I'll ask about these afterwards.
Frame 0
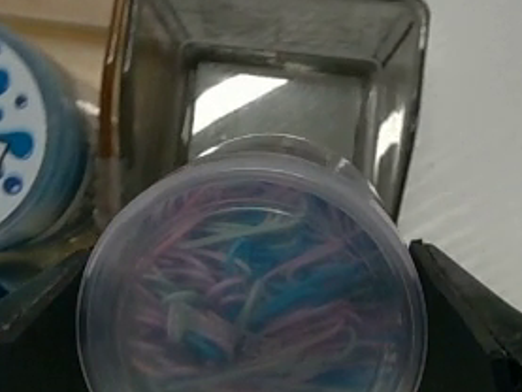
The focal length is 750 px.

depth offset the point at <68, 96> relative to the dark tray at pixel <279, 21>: -1.2 in
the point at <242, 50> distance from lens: 10.1 in
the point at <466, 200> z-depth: 10.2 in
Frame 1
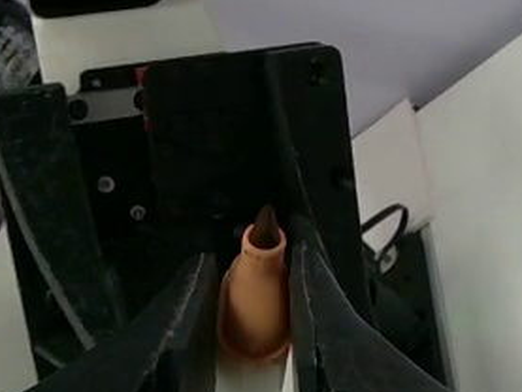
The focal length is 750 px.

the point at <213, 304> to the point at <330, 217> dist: 3.5 in
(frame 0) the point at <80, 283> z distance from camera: 5.1 in
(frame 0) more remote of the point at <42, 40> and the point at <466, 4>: the point at <466, 4>
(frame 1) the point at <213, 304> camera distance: 5.0 in
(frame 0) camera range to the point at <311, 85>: 10.3 in
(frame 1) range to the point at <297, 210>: 8.5 in
